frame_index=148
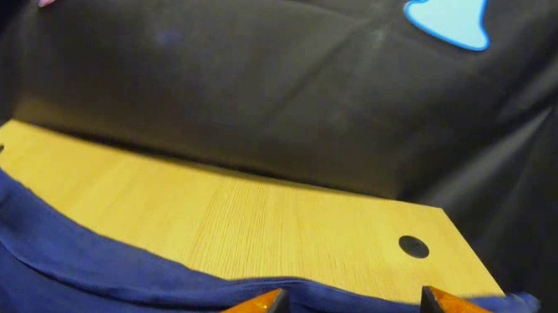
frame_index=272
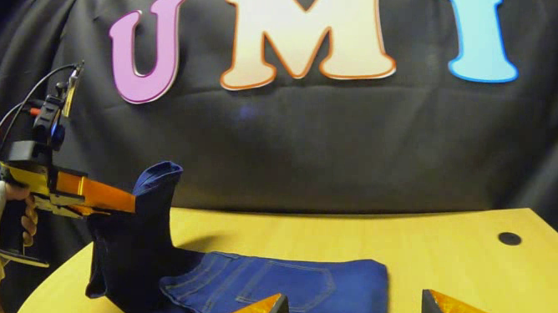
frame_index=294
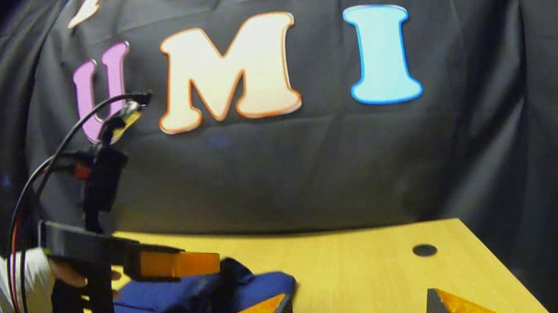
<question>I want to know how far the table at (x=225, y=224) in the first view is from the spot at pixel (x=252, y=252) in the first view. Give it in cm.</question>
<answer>around 6.0 centimetres</answer>
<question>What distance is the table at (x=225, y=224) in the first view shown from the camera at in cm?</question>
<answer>around 33.8 centimetres</answer>
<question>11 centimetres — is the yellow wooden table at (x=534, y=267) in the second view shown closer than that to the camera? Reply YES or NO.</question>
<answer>NO</answer>
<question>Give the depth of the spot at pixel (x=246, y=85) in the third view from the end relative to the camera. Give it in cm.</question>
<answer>around 37.8 centimetres</answer>
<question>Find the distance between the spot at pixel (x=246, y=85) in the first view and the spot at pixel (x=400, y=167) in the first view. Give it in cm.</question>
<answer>around 32.5 centimetres</answer>
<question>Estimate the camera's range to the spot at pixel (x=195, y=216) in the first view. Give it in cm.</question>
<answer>around 33.8 centimetres</answer>
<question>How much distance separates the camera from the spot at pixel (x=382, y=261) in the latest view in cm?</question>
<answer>around 48.4 centimetres</answer>
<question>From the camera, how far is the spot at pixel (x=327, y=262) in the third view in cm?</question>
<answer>around 53.1 centimetres</answer>
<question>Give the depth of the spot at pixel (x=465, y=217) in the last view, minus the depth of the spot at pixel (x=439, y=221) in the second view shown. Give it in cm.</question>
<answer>8.0 centimetres</answer>
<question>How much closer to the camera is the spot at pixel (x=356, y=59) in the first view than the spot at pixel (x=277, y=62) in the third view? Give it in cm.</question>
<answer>26.9 centimetres</answer>
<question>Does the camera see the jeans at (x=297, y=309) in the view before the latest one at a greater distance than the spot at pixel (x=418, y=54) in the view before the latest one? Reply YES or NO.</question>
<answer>NO</answer>
